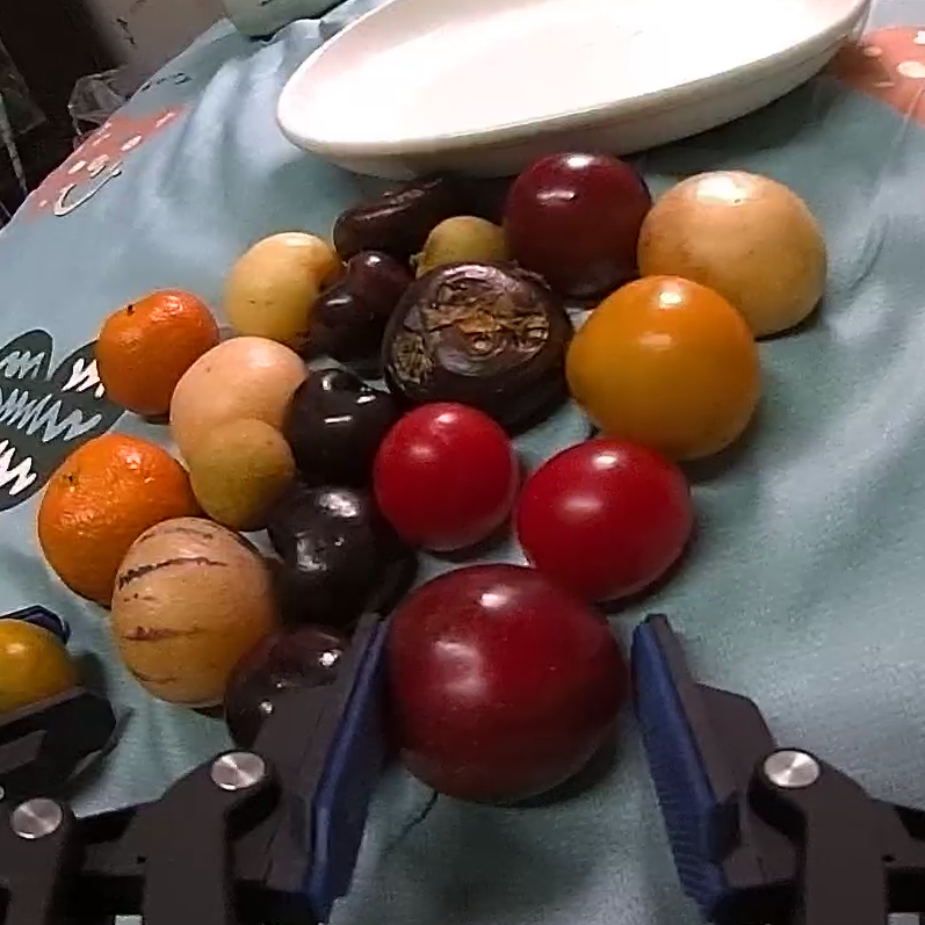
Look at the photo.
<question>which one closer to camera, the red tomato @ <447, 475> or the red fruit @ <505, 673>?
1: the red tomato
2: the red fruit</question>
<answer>2</answer>
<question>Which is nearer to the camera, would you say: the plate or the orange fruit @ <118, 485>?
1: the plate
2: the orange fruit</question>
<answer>2</answer>
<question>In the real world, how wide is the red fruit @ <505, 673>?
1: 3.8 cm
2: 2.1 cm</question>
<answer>1</answer>
